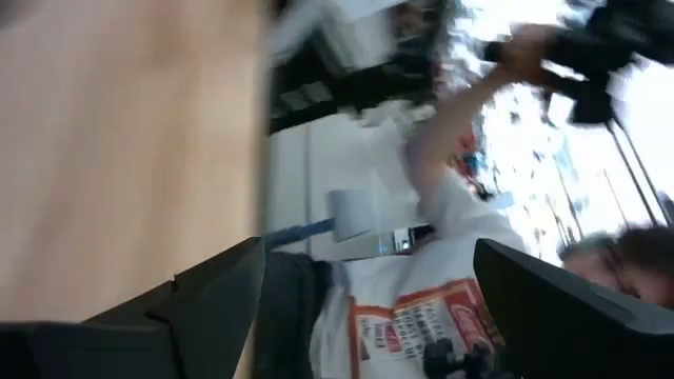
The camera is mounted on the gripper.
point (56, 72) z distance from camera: 206 mm.
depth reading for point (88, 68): 227 mm.
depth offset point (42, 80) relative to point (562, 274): 120 mm.
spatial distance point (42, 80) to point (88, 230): 91 mm.
